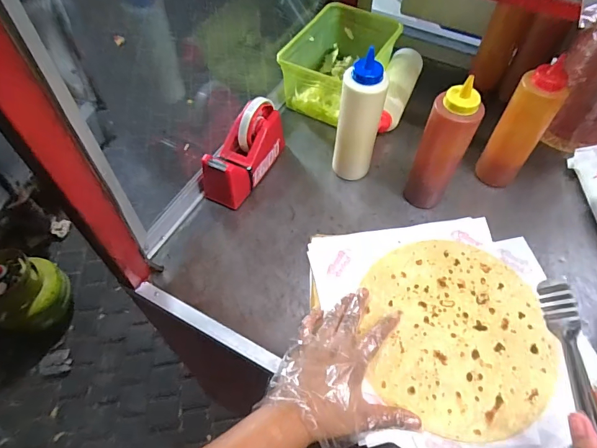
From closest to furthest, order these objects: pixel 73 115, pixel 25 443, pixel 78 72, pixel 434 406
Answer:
pixel 73 115, pixel 434 406, pixel 25 443, pixel 78 72

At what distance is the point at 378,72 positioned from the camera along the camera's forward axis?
515 mm

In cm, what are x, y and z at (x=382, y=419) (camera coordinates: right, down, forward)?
(9.0, 20.8, 43.1)

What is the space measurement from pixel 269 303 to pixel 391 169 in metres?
0.30

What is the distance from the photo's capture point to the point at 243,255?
0.57 metres

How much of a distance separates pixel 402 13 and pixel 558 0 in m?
0.43

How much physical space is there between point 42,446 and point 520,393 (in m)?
1.61

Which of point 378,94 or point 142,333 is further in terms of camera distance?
point 142,333

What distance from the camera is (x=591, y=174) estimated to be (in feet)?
2.05

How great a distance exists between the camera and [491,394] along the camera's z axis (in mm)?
464

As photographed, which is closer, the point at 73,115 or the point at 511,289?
the point at 73,115

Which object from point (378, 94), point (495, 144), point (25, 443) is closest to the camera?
point (378, 94)

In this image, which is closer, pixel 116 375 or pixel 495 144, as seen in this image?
pixel 495 144

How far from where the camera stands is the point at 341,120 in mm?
564

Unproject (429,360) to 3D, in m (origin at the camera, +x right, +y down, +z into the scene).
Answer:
(0.157, 0.163, 0.483)

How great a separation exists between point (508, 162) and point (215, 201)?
44.8 cm

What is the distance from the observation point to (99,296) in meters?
1.65

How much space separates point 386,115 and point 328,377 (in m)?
0.44

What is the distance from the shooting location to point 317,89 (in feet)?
2.39

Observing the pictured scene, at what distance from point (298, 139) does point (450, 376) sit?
0.43 m

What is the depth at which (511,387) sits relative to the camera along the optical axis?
1.536 feet

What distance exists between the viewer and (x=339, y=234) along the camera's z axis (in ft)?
1.92

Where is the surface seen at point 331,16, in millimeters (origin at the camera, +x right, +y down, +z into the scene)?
(62, -395, 769)
